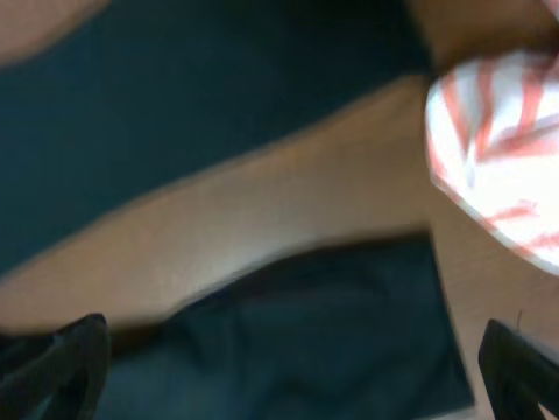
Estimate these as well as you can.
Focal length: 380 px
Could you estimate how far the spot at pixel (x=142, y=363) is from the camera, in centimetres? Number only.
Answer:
28.3
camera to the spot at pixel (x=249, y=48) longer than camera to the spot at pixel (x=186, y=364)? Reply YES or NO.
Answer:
NO
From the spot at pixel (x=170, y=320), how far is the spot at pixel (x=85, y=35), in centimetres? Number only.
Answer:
20.1
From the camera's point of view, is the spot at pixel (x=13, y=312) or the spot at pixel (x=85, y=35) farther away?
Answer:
spot at pixel (x=13, y=312)
